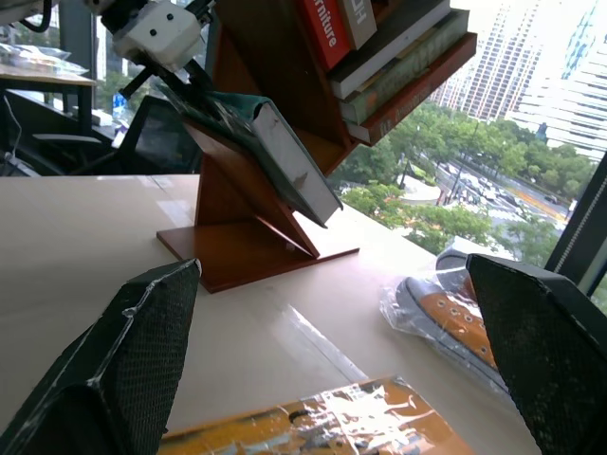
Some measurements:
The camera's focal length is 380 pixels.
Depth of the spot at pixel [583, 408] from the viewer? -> about 6.2 cm
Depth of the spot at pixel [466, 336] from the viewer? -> about 38.9 cm
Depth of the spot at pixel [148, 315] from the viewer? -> about 7.2 cm
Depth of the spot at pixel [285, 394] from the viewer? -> about 32.9 cm
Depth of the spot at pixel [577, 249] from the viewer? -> about 63.3 cm
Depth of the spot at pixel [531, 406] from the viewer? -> about 7.5 cm
